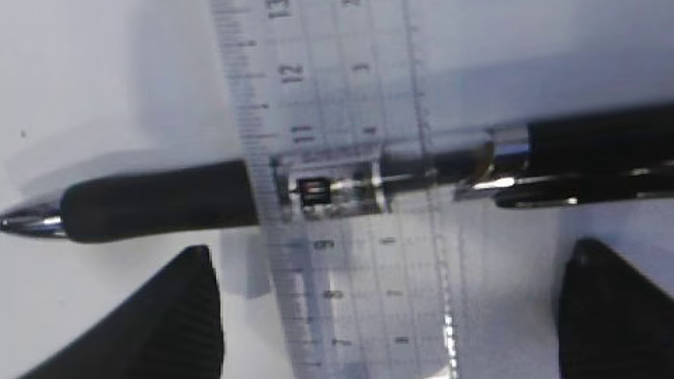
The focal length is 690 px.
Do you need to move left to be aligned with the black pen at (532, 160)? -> no
